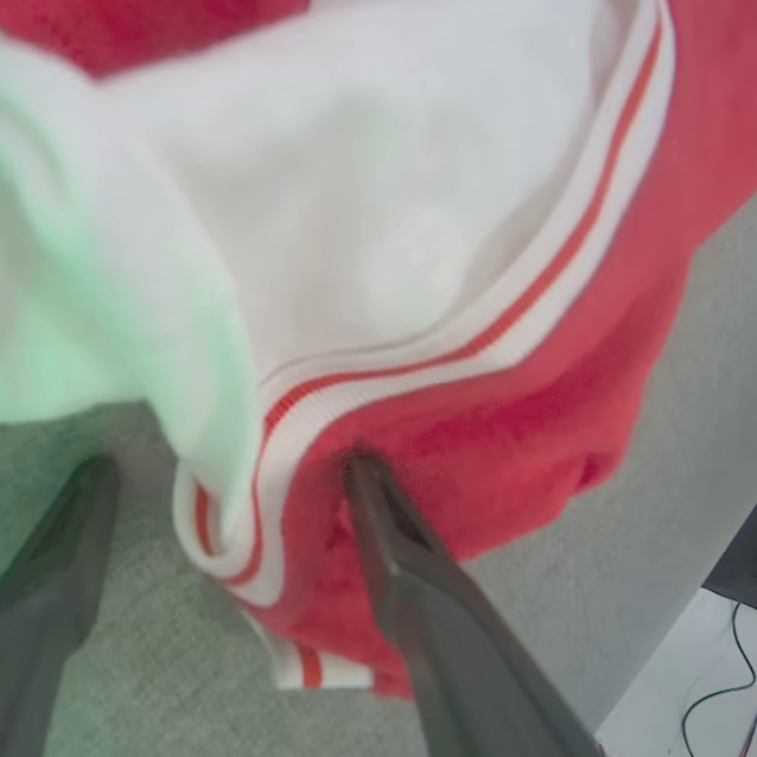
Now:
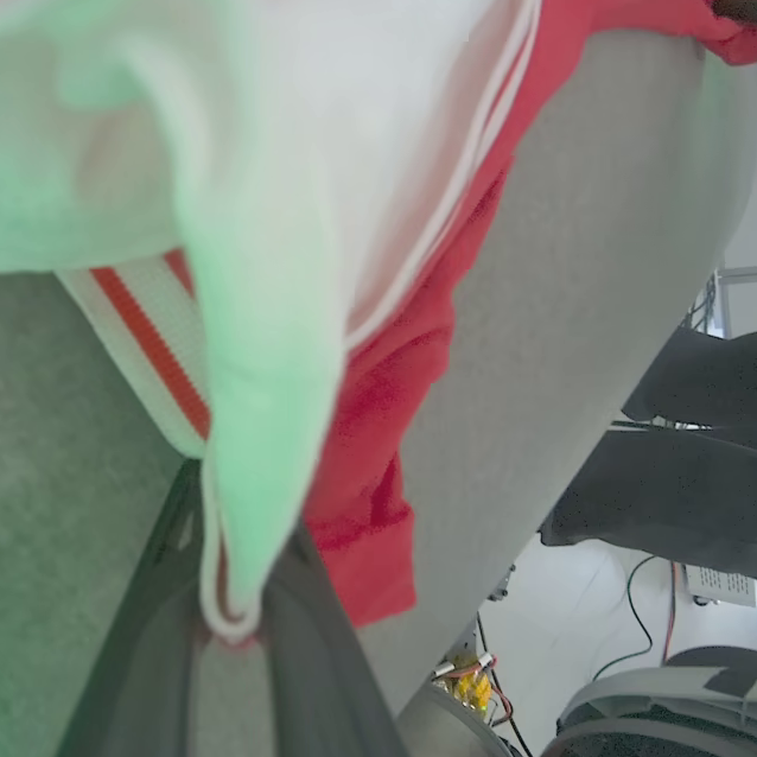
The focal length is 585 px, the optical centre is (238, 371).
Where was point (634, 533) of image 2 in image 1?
[747, 590]
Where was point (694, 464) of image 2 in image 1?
out of view
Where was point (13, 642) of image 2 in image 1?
out of view
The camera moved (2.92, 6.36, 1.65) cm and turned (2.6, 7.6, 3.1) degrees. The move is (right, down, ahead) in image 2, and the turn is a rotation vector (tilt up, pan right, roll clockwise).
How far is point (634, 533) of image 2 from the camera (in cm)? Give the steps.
In image 1: (747, 590)
Lens distortion: too large to triangulate
Depth by eye ≈ 70.7 cm
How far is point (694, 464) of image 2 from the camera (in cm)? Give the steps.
In image 1: out of view, so can't triangulate
Depth by eye ≈ 66.1 cm
